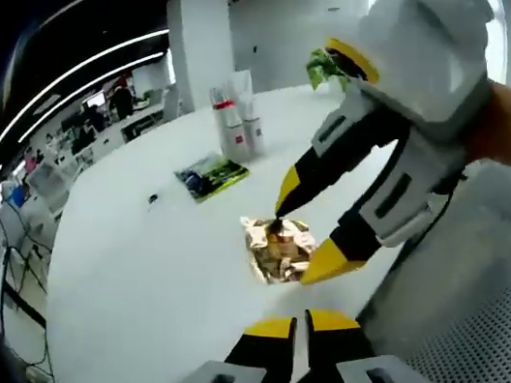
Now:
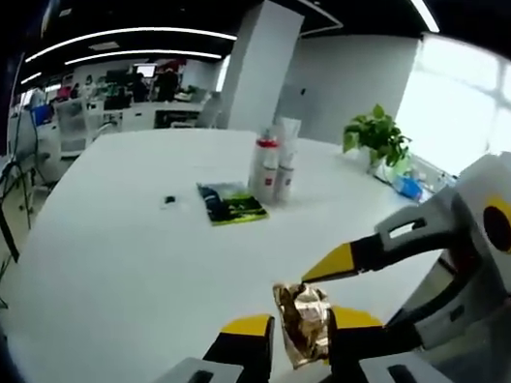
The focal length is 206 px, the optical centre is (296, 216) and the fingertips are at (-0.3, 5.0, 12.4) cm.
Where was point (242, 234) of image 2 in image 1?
[229, 198]
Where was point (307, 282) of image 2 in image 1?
[281, 216]
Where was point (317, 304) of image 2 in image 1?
[295, 232]
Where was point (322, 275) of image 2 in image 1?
[283, 201]
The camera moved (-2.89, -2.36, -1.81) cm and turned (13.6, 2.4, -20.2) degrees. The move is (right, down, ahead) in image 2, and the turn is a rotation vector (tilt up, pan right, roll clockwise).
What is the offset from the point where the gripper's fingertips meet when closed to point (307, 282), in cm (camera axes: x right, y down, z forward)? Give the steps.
Match in image 1: (281, 216)
Lens distortion: small
With the camera's turn undone = (281, 216) rotated by (-13.6, -2.4, 20.2) degrees = (264, 258)
Shift in x = 264 − 307 = -43 px
Pixels from centre = 264 − 296 = -32 px
Depth = (focal length × move right − pixels from centre × move ahead) ÷ shift = (206 × (-2.89) − (-32) × (-1.81)) ÷ (-43) = (-595.34 − 57.92) ÷ (-43) = -653.26 ÷ (-43) = 15.2 cm
Right of the camera ≈ 0.8 cm
Down from the camera ≈ 5.1 cm
From the fingertips = (right, down, depth) − fingertips = (0.8, 5.1, 15.2) − (-0.3, 5.0, 12.4) = (1.1, 0.1, 2.8) cm
Is that point where the fingertips would close? no
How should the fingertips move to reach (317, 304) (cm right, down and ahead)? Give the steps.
Match in image 1: (295, 232)
Lens distortion: small
With the camera's turn undone = (295, 232) rotated by (-13.6, -2.4, 20.2) degrees = (272, 279)
Shift in x = 272 − 317 = -45 px
Pixels from centre = 272 − 296 = -24 px
Depth = (focal length × move right − pixels from centre × move ahead) ÷ shift = (206 × (-2.89) − (-24) × (-1.81)) ÷ (-45) = (-595.34 − 43.44) ÷ (-45) = -638.78 ÷ (-45) = 14.2 cm
Right of the camera ≈ 1.6 cm
Down from the camera ≈ 6.5 cm
From the fingertips = (right, down, depth) − fingertips = (1.6, 6.5, 14.2) − (-0.3, 5.0, 12.4) = (1.9, 1.5, 1.8) cm
Is that point where the fingertips would close? no
